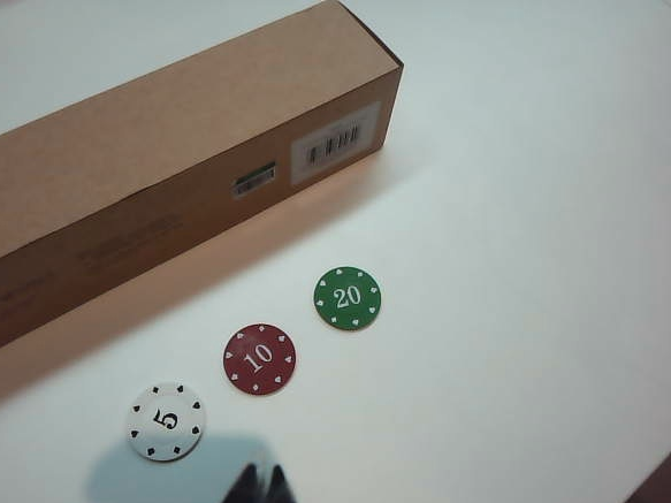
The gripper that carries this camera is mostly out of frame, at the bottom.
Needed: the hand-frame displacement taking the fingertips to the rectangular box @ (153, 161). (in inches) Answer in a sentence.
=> I can touch the rectangular box with my fingertips by moving 2.7 inches left, 0.2 inches up and 7.2 inches forward.
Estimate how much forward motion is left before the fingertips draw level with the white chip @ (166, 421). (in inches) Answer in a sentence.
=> Along the tool axis, the white chip @ (166, 421) sits beyond the tool tip by 5.2 inches.
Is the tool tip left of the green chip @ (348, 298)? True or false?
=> true
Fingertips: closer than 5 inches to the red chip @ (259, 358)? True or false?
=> false
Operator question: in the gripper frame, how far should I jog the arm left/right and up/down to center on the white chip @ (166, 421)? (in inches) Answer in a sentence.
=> The alignment correction needed for the white chip @ (166, 421) in gripper coordinates is 2.6 inches left and 4.5 inches down.
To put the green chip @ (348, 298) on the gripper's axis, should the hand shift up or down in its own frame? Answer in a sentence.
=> For pointing at the green chip @ (348, 298), the required vertical shift in the tool frame is down.
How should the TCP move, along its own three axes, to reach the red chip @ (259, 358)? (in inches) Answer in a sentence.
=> Using the gripper's own axes, the move from the fingertips to the red chip @ (259, 358) is 0.8 inches left, 3.8 inches down and 6.3 inches forward.
